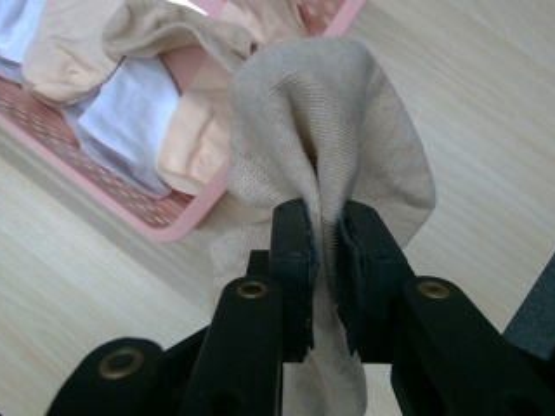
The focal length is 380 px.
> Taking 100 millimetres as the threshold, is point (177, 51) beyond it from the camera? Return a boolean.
true
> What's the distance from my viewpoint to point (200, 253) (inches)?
11.7
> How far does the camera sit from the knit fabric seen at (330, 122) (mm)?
104
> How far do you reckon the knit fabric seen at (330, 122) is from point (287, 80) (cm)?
1.7
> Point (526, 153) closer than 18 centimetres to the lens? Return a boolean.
false
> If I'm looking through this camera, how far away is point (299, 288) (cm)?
7.5
